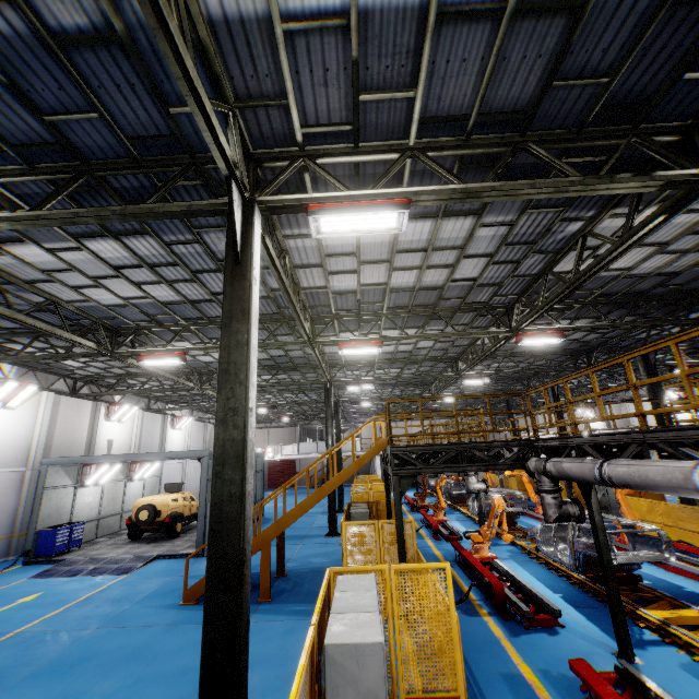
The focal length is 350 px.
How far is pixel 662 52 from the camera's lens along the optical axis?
4.88 meters

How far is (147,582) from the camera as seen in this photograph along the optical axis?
12.4 meters

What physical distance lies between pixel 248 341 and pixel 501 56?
5277mm

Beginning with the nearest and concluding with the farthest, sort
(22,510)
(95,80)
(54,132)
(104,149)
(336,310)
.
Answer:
(95,80)
(54,132)
(104,149)
(336,310)
(22,510)

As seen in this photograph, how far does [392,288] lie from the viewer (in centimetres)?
1155

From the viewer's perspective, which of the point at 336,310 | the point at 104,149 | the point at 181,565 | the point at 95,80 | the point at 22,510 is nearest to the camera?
the point at 95,80

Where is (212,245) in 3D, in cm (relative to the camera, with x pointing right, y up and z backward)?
(-342, 260, -872)

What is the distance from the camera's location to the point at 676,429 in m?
5.34

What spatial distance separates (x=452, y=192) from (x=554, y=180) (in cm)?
167

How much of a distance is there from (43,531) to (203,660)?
702 inches

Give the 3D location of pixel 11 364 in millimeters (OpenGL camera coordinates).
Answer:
(-16518, -720, -17078)

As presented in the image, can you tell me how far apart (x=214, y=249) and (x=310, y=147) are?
13.3 feet

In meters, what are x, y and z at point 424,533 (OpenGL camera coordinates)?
(3.77, -9.27, -17.61)

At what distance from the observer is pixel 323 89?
16.8 ft

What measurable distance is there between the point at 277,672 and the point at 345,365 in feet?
48.6

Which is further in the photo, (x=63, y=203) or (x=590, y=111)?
(x=63, y=203)

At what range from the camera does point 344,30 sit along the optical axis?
4426 millimetres

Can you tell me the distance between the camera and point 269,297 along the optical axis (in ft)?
38.1

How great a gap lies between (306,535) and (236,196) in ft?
58.7

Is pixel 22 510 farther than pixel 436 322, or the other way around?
pixel 22 510

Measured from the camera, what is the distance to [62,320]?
439 inches

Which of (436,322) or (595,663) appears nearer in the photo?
(595,663)

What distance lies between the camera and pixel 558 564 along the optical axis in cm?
1144
